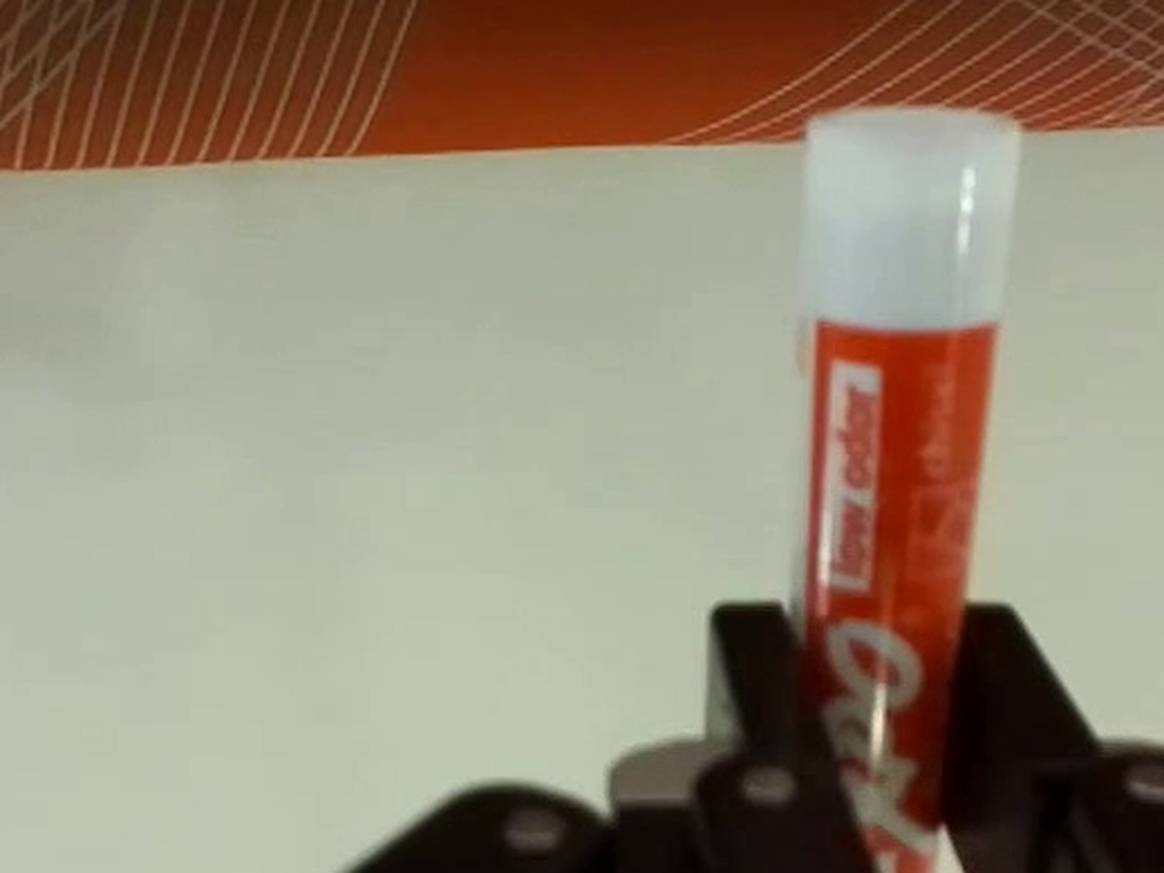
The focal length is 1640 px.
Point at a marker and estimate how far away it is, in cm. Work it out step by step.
Position in the image: (898, 437)
Endpoints: (807, 499), (977, 515)
Apparent size = sqrt((977 - 807)^2 + (515 - 499)^2) = 171 px
Real size ≈ 1.5 cm
Distance from the camera = focal length * real size / apparent size = 1640 * 1.5 / 171 = 14.4 cm
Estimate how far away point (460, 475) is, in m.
1.022
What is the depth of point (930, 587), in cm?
14.6
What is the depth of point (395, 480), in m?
1.017
